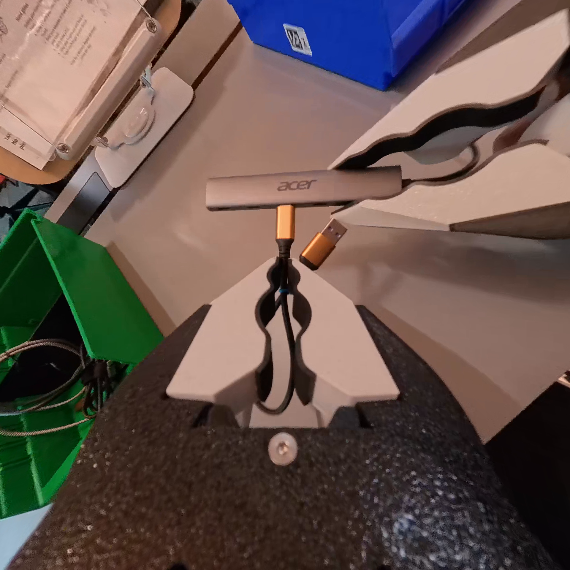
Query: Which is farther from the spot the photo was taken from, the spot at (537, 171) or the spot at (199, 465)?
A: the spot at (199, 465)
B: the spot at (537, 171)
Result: B
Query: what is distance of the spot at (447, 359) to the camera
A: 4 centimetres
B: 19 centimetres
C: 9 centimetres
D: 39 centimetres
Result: B
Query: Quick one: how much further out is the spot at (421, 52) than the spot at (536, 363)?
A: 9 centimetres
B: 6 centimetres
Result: A
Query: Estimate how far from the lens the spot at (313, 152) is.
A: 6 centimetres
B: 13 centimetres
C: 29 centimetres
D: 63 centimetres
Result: C
